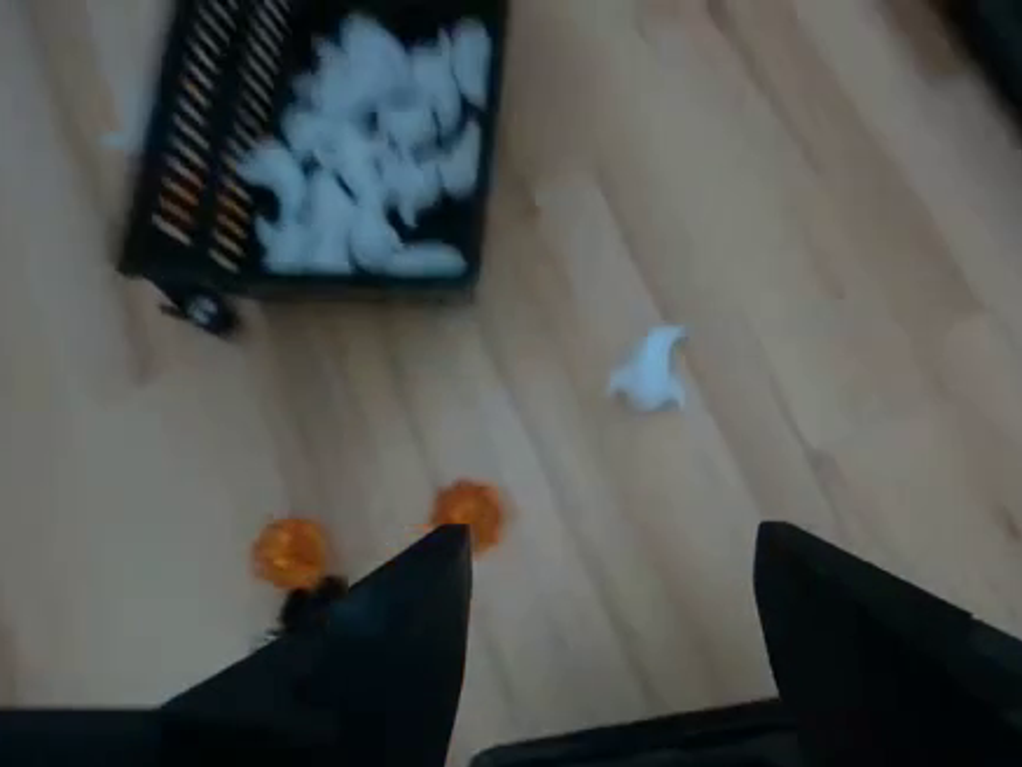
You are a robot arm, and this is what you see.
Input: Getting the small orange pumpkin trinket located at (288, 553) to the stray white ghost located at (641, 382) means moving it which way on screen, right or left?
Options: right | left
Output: right
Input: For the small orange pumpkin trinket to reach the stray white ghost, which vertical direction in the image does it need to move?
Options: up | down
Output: up
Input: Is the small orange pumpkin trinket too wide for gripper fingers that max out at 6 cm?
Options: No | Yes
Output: No
